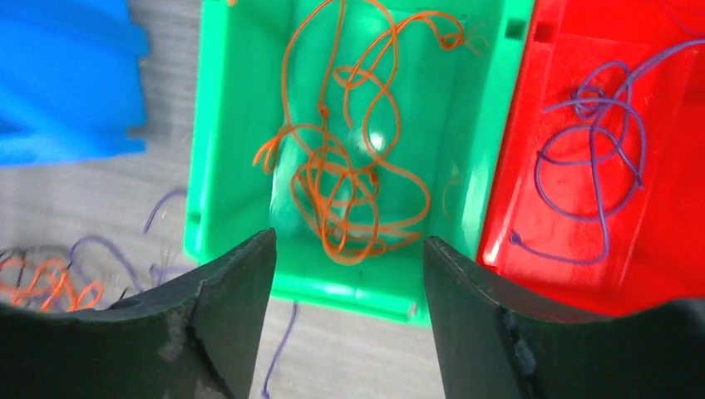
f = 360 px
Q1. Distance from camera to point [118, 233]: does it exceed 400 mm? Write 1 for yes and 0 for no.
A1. 0

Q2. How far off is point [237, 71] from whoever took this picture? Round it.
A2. 15 cm

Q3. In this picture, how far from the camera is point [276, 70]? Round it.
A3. 20 cm

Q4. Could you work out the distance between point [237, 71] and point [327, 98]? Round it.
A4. 7 cm

